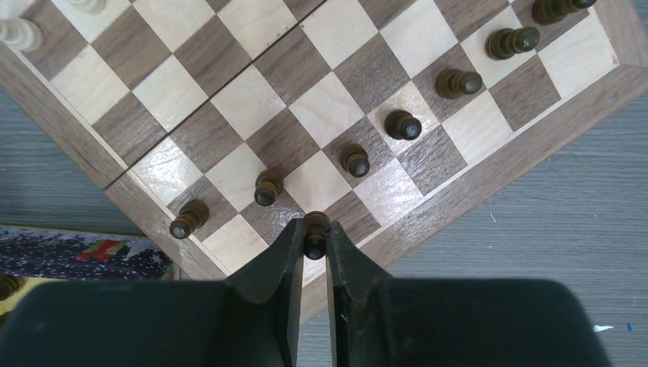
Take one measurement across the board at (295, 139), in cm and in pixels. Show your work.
Actual size ~ 29.1 cm
Edge pixels: (54, 139), (572, 139)
Size in pixels = 572 - 54 = 518 px
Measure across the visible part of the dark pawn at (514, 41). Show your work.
Actual size ~ 2.5 cm
Edge pixels: (486, 48), (539, 35)
Size in pixels = sqrt((539 - 486)**2 + (48 - 35)**2) = 55 px
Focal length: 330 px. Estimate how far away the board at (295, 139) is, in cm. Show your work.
Depth = focal length * actual size / size in pixels = 330 * 29.1 / 518 = 18.5 cm
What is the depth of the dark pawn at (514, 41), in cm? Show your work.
Depth = focal length * actual size / size in pixels = 330 * 2.5 / 55 = 15.0 cm
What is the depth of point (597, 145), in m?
0.21
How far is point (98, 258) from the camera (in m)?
0.19
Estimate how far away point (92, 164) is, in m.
0.18
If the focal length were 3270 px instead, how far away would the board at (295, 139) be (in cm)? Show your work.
Depth = focal length * actual size / size in pixels = 3270 * 29.1 / 518 = 183.7 cm
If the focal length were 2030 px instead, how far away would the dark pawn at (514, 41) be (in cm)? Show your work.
Depth = focal length * actual size / size in pixels = 2030 * 2.5 / 55 = 92.3 cm
